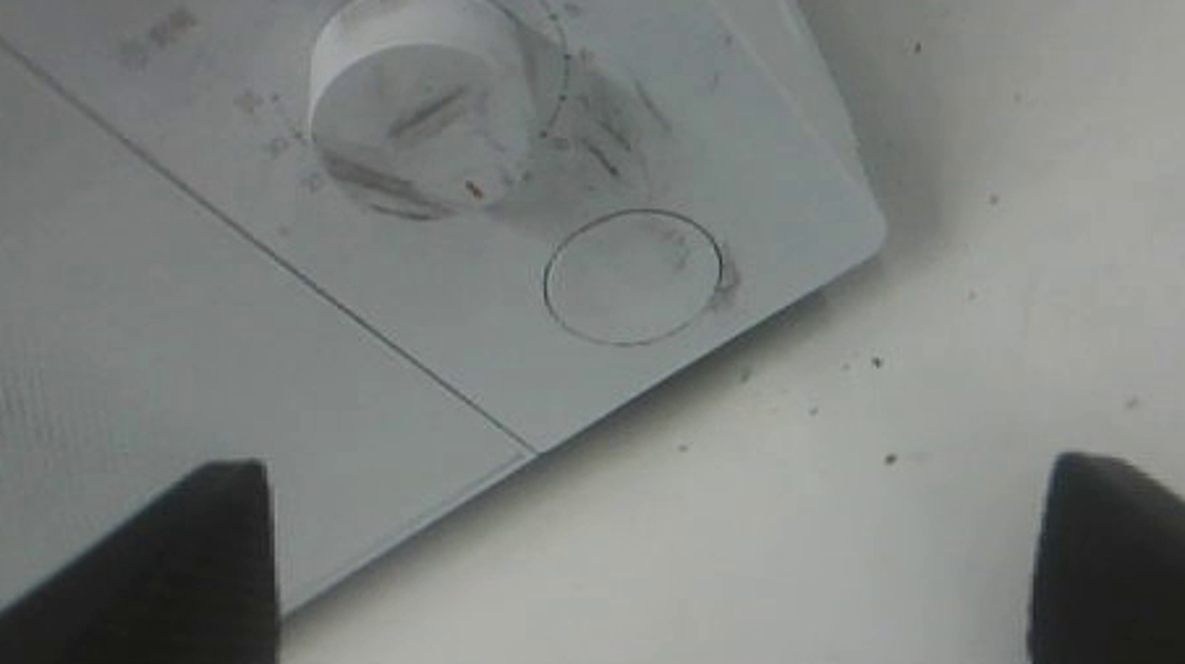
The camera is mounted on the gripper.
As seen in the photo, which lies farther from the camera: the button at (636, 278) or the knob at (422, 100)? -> button
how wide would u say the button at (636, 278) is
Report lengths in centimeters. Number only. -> 3.5
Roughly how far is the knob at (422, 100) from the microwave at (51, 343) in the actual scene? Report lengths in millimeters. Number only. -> 97
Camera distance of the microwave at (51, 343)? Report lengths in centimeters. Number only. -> 24.7
